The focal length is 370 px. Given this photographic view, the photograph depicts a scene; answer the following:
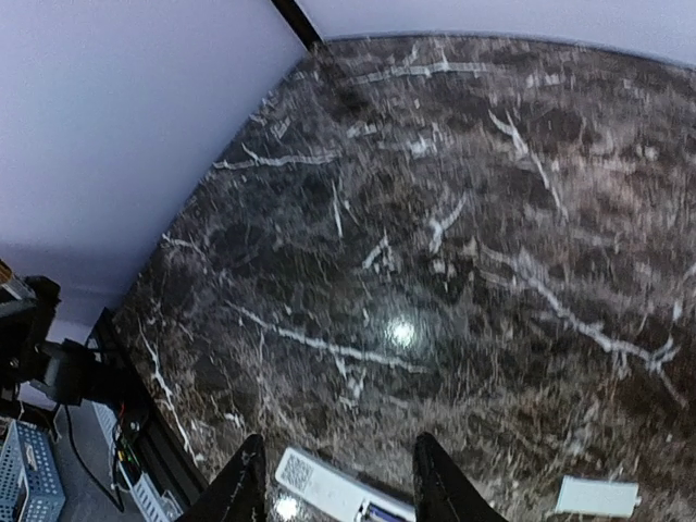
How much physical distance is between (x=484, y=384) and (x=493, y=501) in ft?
0.315

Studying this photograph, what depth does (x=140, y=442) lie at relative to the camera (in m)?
0.429

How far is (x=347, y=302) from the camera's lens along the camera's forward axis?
1.226 feet

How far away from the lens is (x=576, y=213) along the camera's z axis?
11.49 inches

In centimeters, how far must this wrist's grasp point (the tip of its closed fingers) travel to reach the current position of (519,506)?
22.3

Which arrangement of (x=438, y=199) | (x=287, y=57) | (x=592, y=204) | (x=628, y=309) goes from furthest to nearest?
(x=287, y=57), (x=438, y=199), (x=592, y=204), (x=628, y=309)

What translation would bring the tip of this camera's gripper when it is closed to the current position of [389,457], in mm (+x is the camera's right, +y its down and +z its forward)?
(43, 112, 188)

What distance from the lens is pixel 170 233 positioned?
0.622 metres

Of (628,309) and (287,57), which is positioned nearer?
(628,309)

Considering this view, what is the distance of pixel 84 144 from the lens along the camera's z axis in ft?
1.676

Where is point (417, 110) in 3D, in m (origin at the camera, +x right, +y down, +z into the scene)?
(0.104, -0.198, 0.453)

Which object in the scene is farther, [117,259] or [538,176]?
[117,259]

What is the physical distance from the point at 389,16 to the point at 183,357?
2.155 ft

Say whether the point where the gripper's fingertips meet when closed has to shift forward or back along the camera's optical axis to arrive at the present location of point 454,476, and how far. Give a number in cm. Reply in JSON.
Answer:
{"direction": "back", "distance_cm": 2.5}

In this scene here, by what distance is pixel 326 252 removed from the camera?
0.417 meters

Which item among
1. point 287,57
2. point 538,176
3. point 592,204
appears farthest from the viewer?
point 287,57

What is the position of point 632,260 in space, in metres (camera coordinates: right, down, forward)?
(0.250, -0.001, 0.248)

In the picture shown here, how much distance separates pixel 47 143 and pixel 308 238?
475mm

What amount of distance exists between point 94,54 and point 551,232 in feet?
2.300

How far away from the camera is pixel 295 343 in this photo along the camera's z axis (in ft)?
1.254

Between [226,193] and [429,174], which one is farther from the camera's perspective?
[226,193]

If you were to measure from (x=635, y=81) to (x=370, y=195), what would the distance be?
363 millimetres

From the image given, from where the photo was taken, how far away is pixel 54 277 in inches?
21.29

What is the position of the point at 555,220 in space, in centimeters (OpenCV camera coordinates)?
(19.9, -3.8, 30.1)

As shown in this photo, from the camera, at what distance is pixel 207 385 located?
41.6 centimetres

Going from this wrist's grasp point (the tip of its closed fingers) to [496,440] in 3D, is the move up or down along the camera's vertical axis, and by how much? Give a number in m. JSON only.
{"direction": "down", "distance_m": 0.086}

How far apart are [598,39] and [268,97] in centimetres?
58.9
